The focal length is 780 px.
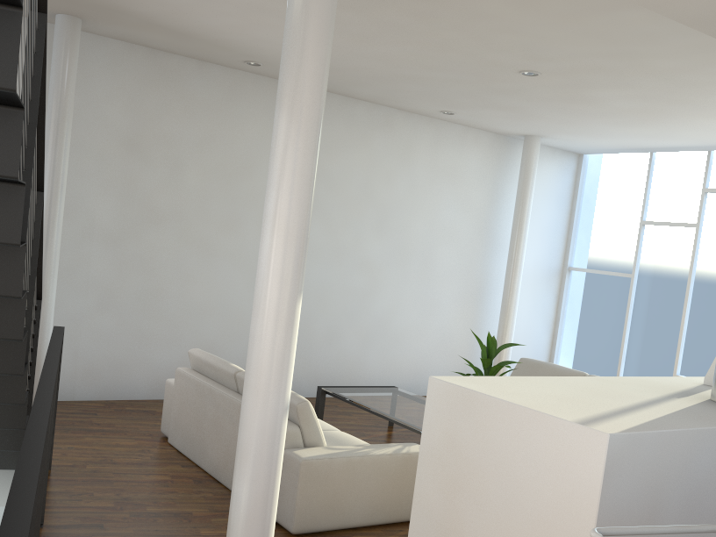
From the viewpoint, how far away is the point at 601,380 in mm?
3194

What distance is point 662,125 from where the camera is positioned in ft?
19.3

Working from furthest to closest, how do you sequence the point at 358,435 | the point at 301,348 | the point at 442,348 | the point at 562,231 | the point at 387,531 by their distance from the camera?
1. the point at 562,231
2. the point at 442,348
3. the point at 301,348
4. the point at 358,435
5. the point at 387,531

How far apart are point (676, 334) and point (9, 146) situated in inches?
247

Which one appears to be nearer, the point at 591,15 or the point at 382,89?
the point at 591,15

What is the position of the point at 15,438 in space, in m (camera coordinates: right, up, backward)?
(-1.54, -0.76, -3.41)

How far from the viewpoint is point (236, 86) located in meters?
5.60

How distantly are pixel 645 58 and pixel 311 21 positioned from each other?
249 cm

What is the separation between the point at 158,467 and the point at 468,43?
9.09 feet

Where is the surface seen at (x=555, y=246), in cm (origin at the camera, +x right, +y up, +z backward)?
(194, 22, -773)

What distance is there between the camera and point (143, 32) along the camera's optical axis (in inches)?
188

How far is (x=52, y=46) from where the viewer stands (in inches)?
191

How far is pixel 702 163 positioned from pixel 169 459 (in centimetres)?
515

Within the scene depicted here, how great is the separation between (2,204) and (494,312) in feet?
19.1

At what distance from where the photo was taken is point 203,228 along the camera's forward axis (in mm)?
5551

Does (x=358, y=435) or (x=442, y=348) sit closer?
(x=358, y=435)

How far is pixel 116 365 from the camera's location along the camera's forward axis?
17.3ft

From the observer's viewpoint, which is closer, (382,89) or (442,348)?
(382,89)

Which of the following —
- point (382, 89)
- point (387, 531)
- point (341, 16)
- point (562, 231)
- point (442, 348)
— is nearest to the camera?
point (387, 531)

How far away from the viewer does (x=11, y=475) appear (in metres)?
3.87

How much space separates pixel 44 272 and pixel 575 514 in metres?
3.54

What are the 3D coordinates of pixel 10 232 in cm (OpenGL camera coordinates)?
(-91, 10, -200)

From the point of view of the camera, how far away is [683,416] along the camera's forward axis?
8.46 ft
